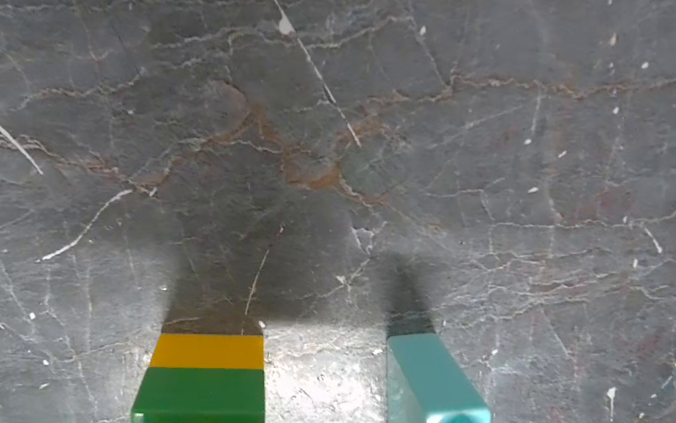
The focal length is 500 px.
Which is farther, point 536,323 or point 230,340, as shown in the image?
point 536,323

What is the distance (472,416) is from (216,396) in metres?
0.061

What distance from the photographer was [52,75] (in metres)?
0.126

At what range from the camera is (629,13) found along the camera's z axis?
14.9 centimetres

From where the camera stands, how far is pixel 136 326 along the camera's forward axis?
0.470ft

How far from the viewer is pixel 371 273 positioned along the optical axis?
0.152 metres

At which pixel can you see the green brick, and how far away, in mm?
(201, 408), 113 mm

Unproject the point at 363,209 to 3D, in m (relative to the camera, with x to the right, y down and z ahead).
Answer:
(0.006, 0.000, 0.147)

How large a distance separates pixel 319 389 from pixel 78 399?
0.076 metres

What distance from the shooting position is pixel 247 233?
0.470 feet

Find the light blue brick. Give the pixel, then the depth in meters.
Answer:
[444, 415], 0.121 meters

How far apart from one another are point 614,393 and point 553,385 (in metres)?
0.021

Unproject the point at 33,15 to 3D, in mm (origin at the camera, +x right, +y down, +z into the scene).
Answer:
(-79, -47, 123)

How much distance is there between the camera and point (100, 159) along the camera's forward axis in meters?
0.132

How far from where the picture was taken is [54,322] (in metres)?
0.139

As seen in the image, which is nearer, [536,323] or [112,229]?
[112,229]

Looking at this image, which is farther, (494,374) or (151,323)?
(494,374)

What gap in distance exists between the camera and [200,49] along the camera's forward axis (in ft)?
0.431

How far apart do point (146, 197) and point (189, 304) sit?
3.2 cm

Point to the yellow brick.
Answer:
(208, 350)
